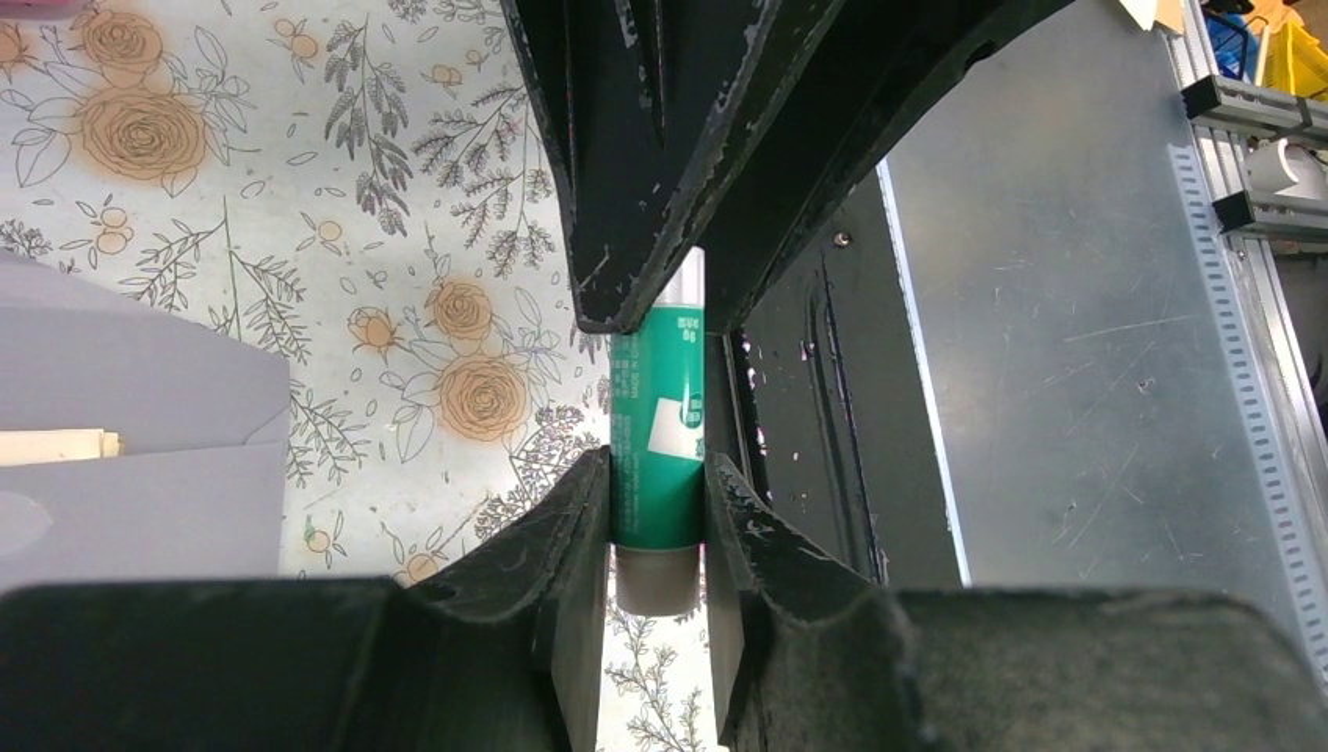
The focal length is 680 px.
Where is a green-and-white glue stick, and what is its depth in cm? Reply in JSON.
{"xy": [656, 430], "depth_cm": 13.0}
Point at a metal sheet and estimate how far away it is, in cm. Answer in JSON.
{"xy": [1104, 470], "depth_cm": 46.4}
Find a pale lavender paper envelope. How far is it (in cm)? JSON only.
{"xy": [158, 513], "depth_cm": 24.7}
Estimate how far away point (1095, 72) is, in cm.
56.2
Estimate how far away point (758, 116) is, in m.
0.108
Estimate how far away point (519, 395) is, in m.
0.312
